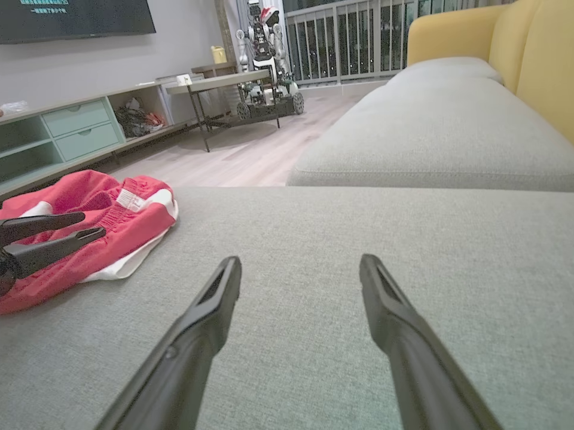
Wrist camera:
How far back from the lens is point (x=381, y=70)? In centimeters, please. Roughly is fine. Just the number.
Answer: 373
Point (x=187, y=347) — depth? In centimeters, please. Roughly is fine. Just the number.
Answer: 7
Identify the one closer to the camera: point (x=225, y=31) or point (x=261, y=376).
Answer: point (x=261, y=376)
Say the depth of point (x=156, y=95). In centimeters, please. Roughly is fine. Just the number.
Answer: 255
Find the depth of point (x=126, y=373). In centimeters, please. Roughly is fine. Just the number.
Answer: 19
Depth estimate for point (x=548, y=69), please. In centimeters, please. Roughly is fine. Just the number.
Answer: 84
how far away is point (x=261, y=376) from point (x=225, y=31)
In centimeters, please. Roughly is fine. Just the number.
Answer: 393
